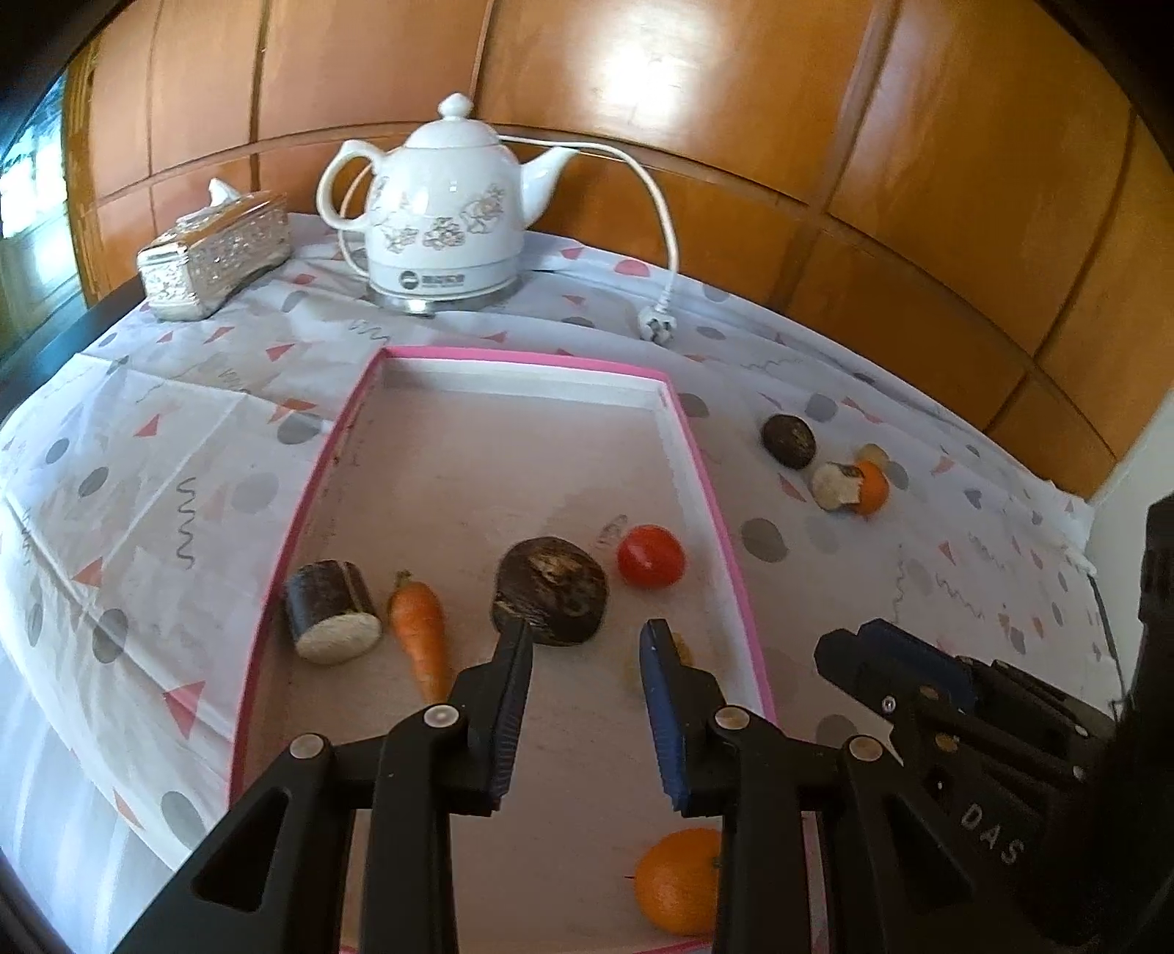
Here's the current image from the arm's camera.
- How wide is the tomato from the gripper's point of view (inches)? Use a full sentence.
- The width of the tomato is 1.2 in.
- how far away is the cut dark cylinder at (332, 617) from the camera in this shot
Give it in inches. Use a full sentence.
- The camera is separated from the cut dark cylinder at (332, 617) by 5.2 in.
